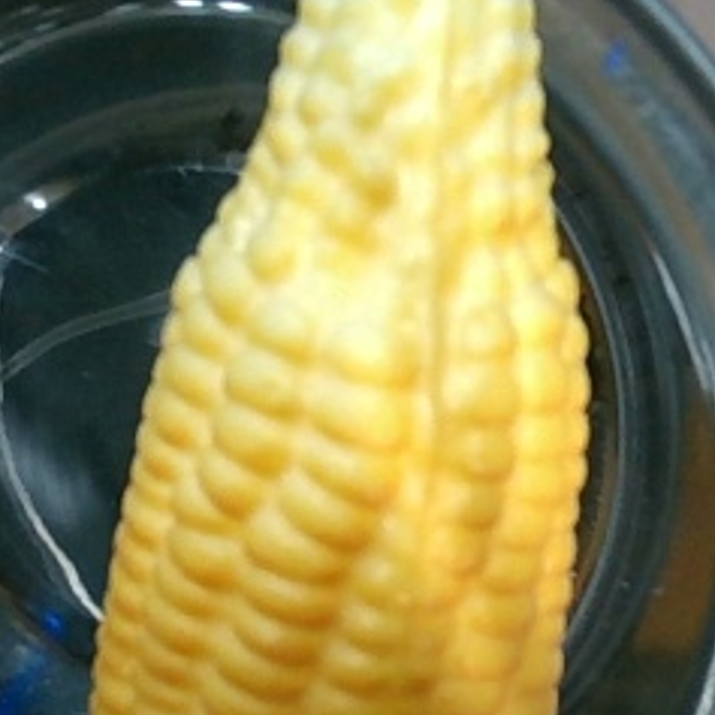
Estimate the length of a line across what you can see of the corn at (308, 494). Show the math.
True size: about 4.1 cm
Edges: (133, 473), (573, 528)
Apparent size = sqrt((573 - 133)^2 + (528 - 473)^2) = 443 px
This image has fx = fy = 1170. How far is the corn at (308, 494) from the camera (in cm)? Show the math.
Distance = focal length * true size / apparent size = 1170 * 4.1 / 443 = 10.8 cm
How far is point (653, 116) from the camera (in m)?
0.155
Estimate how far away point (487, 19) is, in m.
0.097
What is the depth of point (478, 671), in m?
0.104
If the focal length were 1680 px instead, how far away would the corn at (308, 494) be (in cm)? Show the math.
Distance = focal length * true size / apparent size = 1680 * 4.1 / 443 = 15.5 cm
